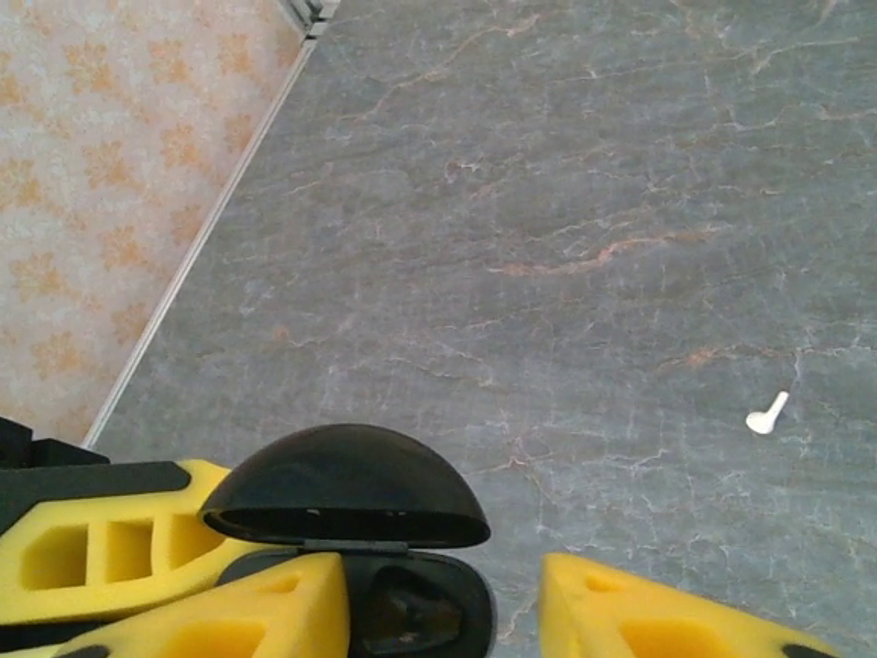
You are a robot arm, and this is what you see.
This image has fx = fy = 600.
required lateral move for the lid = Left
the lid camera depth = 9.0 centimeters
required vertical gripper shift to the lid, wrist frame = Up by 1.6 centimeters
